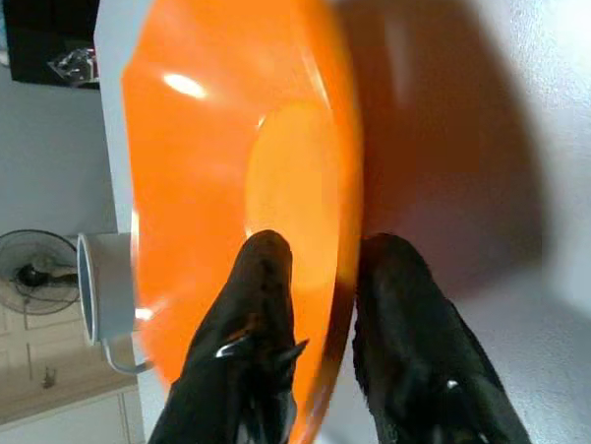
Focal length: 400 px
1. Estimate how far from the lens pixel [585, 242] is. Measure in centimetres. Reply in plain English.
Approximately 8.4 cm.
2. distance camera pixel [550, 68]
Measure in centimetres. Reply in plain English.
I'd estimate 8.8 cm.
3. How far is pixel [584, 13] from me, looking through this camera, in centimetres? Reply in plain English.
About 8.4 cm from the camera.
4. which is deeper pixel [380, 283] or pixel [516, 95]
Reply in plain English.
Pixel [516, 95], it's more distant.
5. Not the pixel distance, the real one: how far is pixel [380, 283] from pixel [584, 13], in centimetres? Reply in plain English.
Around 7.2 cm.
